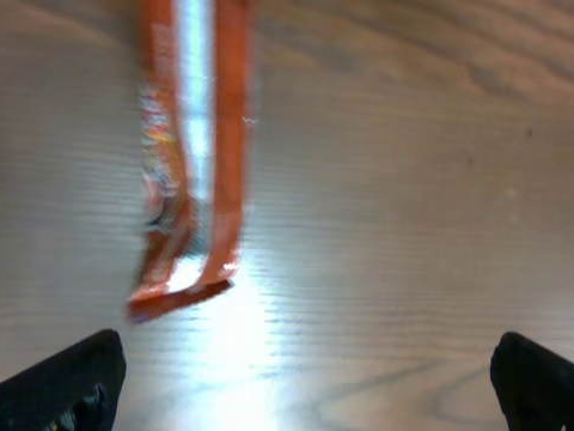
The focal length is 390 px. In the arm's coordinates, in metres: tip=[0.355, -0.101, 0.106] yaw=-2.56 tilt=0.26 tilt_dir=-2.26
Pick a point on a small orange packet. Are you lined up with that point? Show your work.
Small orange packet: at (195, 82)
Going straight down, the gripper lands at: (248, 200)
Error right in the image: about -0.021 m
Error up in the image: about 0.059 m
Image right, in the arm's axes = (cos(yaw), sin(yaw)) = (cos(-2.56), sin(-2.56)) = (-0.836, -0.549)
Image up, in the arm's axes = (-sin(yaw), cos(yaw)) = (0.549, -0.836)
Move = error right * image right + error up * image up = -0.021 * (-0.836, -0.549) + 0.059 * (0.549, -0.836) = (0.050, -0.038) m
Target = tip + move = (0.355, -0.101) + (0.050, -0.038) = (0.405, -0.139) m
Length of the move = sqrt(0.050^2 + (-0.038)^2) = 0.063 m
Lined up (within 0.02 m)? 0.063 >= 0.02, so no
